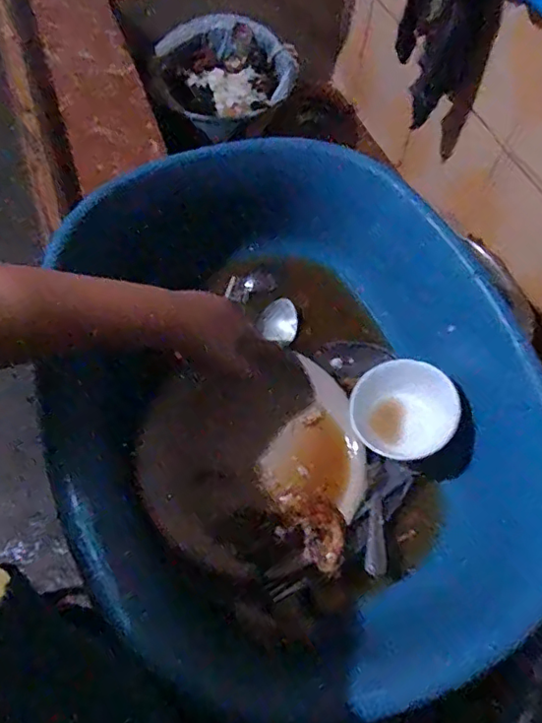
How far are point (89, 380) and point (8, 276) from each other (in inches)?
3.99

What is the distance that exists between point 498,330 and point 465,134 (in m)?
0.447

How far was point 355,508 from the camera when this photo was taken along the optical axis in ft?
1.661

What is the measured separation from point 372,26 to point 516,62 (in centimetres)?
44.0

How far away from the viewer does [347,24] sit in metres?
1.050

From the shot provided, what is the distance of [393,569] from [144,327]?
0.971ft

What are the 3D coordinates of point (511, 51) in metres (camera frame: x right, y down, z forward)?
(0.314, -0.403, 0.697)

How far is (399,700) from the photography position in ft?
1.161

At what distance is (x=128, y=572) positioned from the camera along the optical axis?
17.55 inches

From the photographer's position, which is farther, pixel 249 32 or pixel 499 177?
pixel 249 32

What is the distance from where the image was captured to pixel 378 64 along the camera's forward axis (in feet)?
3.456

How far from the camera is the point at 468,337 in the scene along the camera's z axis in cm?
55.3

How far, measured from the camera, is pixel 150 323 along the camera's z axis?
1.477ft

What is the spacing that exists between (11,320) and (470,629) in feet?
1.211

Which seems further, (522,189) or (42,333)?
(522,189)

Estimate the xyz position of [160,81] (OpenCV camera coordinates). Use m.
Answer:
(-0.194, -0.491, 0.930)

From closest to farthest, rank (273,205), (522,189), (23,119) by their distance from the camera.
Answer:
(273,205) → (23,119) → (522,189)

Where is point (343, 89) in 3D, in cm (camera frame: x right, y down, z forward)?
(15.3, -57.1, 112.2)

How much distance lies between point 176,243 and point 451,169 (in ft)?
1.823

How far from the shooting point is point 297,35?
41.97 inches

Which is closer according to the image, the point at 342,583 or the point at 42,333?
the point at 42,333

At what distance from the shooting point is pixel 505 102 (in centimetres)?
74.1

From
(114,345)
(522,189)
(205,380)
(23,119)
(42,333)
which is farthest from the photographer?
(522,189)
